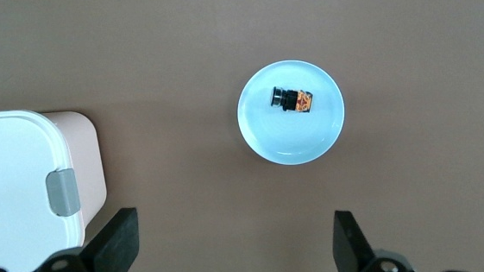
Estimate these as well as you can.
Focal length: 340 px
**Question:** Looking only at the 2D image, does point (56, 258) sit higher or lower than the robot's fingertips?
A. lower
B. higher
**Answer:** A

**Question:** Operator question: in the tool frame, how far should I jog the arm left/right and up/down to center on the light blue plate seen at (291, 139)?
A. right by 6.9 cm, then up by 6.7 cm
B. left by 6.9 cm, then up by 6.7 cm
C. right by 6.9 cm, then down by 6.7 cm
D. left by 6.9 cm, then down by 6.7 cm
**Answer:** C

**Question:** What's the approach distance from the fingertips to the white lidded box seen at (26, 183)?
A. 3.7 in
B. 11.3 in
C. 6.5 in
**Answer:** B

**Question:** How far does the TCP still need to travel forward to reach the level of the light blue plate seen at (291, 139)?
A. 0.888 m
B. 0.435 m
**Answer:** B

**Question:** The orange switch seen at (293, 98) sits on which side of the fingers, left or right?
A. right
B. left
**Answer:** A

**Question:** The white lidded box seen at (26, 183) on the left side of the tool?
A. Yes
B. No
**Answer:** A

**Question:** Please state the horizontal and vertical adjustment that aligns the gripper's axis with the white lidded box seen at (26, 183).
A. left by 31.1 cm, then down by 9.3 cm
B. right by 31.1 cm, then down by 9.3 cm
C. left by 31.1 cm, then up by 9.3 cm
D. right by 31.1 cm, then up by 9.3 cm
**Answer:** A

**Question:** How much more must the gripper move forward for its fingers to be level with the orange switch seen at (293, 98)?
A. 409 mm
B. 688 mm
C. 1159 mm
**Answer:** A

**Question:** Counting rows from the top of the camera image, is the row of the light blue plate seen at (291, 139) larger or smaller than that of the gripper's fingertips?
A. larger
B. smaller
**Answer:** B

